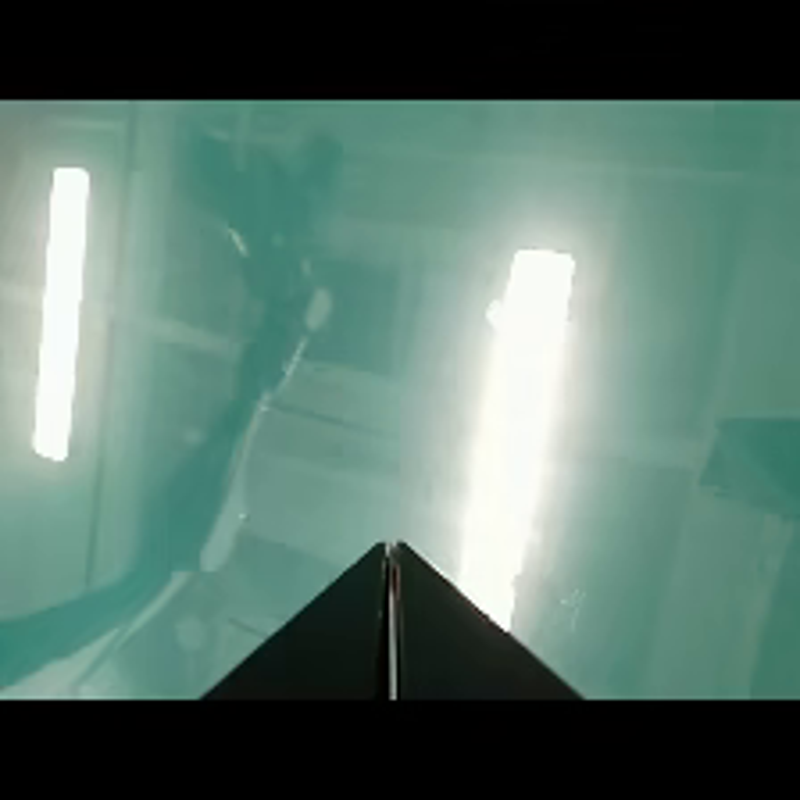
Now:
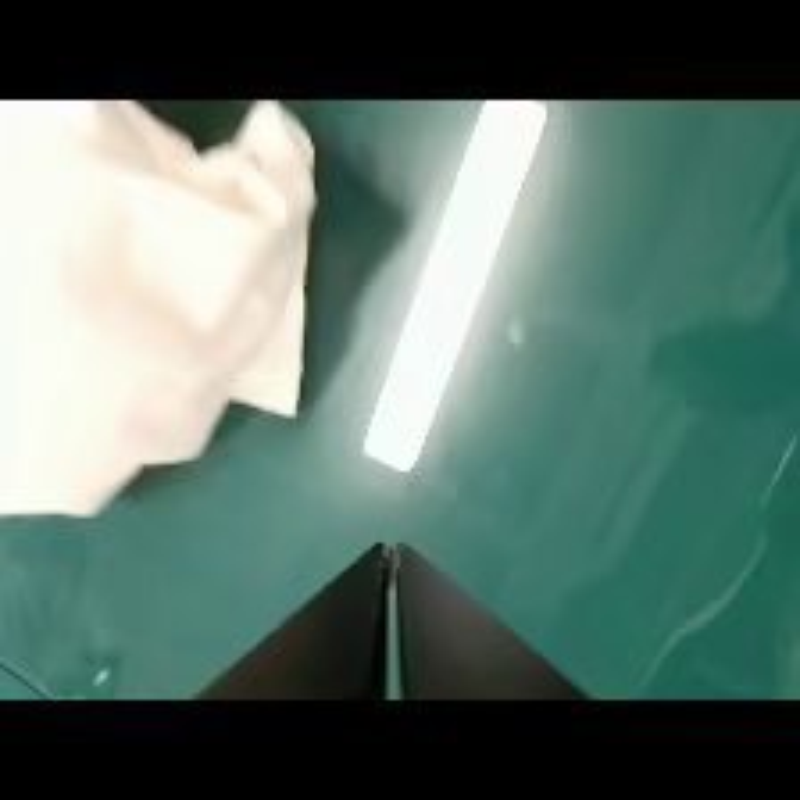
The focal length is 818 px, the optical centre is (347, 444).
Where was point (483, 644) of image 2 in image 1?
on the gripper
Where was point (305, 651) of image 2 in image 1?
on the gripper
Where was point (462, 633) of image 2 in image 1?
on the gripper
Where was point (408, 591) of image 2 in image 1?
on the gripper
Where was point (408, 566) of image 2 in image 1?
on the gripper
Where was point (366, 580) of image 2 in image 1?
on the gripper
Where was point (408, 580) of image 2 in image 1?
on the gripper
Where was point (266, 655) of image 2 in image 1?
on the gripper
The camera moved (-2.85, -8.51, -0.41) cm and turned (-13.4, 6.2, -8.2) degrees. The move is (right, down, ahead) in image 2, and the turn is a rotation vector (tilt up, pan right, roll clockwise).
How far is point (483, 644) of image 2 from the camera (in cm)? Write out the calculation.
Same point in image 1: it moves with the camera, so can't triangulate
Depth ≈ 11.8 cm
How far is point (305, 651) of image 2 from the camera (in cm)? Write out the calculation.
Same point in image 1: it moves with the camera, so can't triangulate
Depth ≈ 11.6 cm
